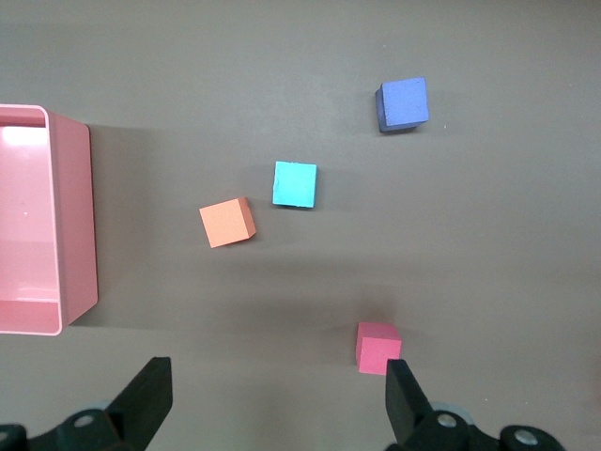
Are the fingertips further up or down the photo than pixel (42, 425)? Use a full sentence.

The fingertips are further up in the photo.

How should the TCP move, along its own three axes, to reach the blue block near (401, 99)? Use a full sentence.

Go 14.3 cm to the right, 21.0 cm up and 34.8 cm forward.

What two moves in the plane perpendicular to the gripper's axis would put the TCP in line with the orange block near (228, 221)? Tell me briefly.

Translate 9.9 cm to the left and 4.2 cm up.

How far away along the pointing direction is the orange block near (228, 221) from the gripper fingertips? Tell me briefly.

Approx. 36.8 cm.

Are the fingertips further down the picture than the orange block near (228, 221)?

Yes.

